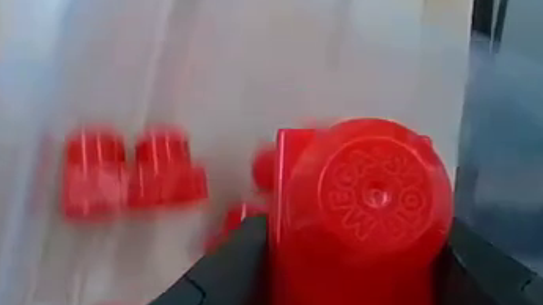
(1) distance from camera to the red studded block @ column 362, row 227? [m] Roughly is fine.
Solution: The depth is 0.08 meters.
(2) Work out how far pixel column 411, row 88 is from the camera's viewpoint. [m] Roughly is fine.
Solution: About 0.37 meters.
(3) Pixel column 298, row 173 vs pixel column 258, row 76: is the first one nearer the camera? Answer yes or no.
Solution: yes
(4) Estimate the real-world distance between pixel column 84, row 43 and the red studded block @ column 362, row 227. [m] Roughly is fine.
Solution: 0.23 meters
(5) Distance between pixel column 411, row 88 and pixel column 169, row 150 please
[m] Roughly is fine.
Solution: About 0.20 meters, straight-line.
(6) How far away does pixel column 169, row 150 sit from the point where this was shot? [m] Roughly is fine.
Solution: 0.25 meters from the camera.
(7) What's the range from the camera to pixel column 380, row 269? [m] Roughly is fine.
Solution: Around 0.08 meters.
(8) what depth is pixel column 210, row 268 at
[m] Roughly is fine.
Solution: Roughly 0.08 meters from the viewpoint.
